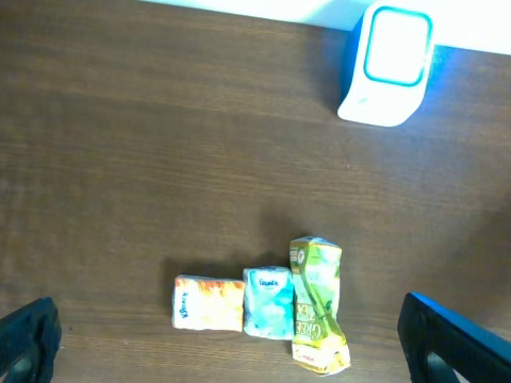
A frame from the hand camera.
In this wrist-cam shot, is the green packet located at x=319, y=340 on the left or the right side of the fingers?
right
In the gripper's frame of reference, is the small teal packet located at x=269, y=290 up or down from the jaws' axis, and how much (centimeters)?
down 18.5 centimeters
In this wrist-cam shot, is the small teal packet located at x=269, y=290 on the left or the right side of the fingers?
right
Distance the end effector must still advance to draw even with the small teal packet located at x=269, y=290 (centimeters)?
~21.5 centimeters
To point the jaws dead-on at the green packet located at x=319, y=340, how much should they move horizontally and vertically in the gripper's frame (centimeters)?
right 8.9 centimeters, down 21.7 centimeters
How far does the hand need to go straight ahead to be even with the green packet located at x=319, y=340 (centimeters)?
~17.7 centimeters
